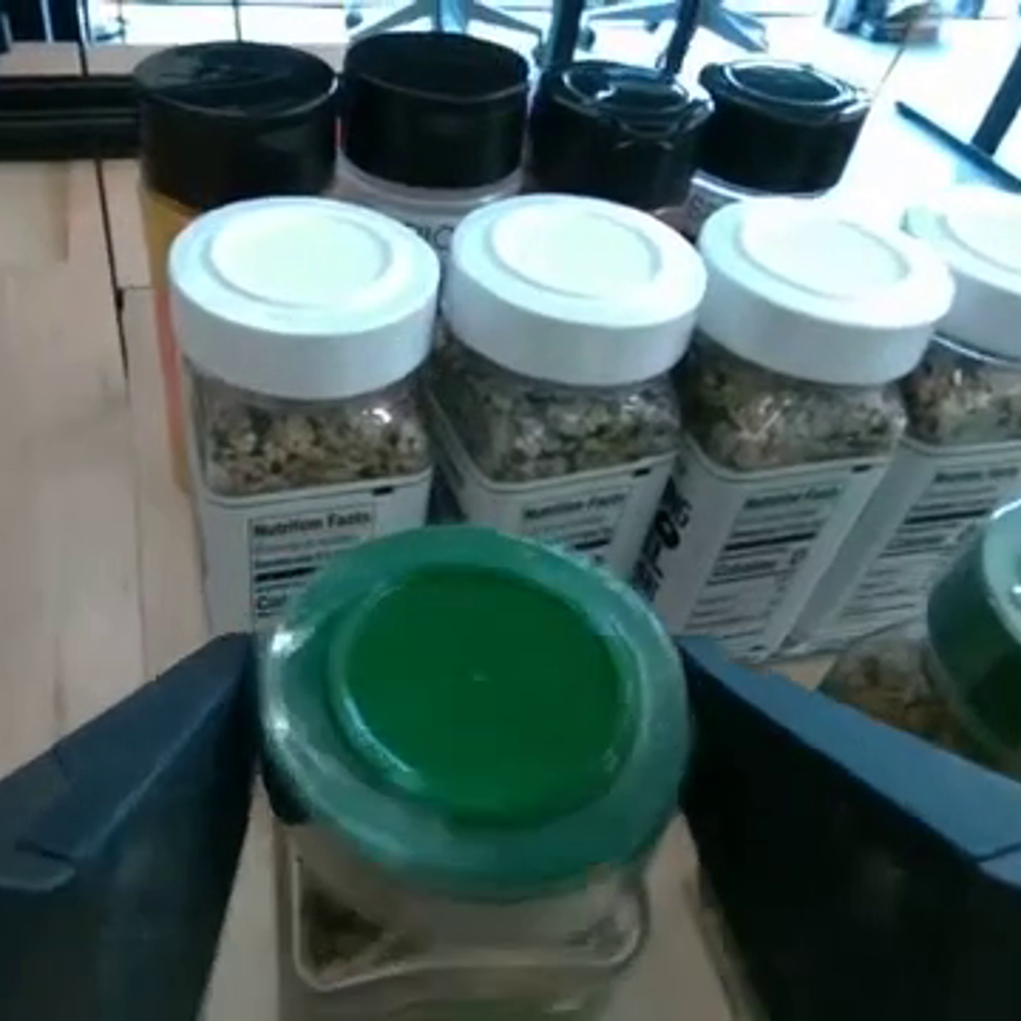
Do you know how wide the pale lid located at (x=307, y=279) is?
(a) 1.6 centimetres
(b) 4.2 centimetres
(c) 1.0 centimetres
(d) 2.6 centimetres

b

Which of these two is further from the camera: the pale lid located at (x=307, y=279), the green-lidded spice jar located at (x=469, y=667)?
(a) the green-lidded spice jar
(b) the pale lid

b

